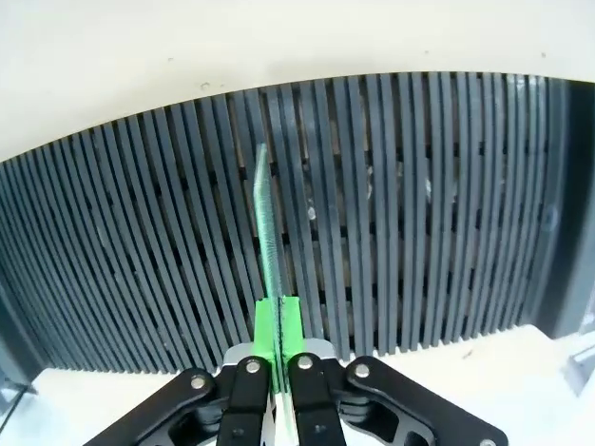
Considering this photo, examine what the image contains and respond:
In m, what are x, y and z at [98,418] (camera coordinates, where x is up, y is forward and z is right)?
(-0.214, 0.290, -0.220)

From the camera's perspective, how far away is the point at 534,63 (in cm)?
16.2

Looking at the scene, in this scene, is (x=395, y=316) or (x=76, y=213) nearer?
(x=76, y=213)

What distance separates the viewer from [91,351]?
221 millimetres

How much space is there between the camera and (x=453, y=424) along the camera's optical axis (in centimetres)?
7.5

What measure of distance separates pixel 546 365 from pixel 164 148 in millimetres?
389

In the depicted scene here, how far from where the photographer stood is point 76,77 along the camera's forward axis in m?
0.166

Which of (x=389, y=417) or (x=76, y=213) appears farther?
(x=76, y=213)

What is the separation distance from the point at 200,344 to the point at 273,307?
0.379ft

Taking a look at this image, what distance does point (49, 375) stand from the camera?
265 millimetres

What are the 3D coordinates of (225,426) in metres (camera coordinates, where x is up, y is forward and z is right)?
(-0.052, 0.076, -0.018)

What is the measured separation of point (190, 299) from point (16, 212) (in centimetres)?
13.6

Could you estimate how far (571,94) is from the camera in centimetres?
14.4

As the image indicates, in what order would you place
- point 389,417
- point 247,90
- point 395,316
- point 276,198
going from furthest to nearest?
point 395,316 → point 276,198 → point 247,90 → point 389,417

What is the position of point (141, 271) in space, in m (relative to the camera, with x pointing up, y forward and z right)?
(-0.029, 0.193, -0.095)

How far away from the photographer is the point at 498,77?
0.488ft

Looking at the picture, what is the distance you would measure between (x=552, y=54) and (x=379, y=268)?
182mm

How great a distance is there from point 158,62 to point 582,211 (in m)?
0.261

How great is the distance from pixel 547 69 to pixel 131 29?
0.252 metres

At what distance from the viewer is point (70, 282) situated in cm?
19.9

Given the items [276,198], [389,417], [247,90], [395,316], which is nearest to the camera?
[389,417]

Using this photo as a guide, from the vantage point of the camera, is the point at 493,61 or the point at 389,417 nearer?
the point at 389,417

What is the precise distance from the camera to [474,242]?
0.187m
